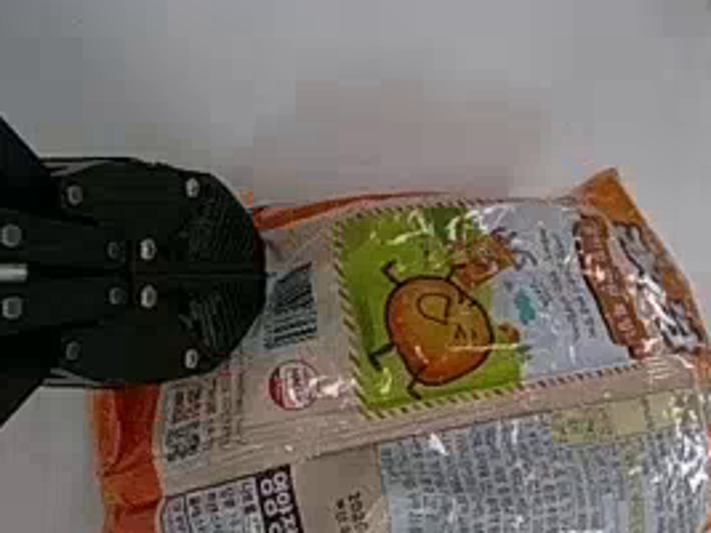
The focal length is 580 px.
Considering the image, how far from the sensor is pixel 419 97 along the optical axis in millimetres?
259

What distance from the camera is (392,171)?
0.253 meters

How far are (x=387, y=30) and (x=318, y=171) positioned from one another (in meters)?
0.072

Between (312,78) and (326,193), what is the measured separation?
4.6cm

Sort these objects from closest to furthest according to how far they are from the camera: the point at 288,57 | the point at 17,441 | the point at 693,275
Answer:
the point at 17,441, the point at 288,57, the point at 693,275

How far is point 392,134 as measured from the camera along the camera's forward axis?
253 millimetres

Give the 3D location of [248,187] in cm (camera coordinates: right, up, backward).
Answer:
(-3.9, 3.0, -22.8)

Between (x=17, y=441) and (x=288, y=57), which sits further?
(x=288, y=57)

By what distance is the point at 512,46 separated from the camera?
283 millimetres

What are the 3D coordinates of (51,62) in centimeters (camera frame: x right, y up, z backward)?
(-9.6, 6.5, -20.1)

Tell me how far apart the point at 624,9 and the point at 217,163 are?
0.257 meters

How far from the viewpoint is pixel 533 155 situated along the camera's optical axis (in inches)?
11.38

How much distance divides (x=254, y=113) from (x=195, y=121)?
0.022 metres

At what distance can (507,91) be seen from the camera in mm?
282

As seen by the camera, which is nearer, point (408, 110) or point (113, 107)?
point (113, 107)

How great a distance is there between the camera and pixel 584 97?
305 mm

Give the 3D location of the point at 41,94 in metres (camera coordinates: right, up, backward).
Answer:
(-0.098, 0.055, -0.200)

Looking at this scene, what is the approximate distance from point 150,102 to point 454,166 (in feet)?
0.422

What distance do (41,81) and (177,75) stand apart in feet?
0.134

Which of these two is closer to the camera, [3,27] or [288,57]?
[3,27]

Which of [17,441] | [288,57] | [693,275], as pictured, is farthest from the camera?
[693,275]

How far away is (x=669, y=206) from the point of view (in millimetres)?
340

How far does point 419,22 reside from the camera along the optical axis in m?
0.260
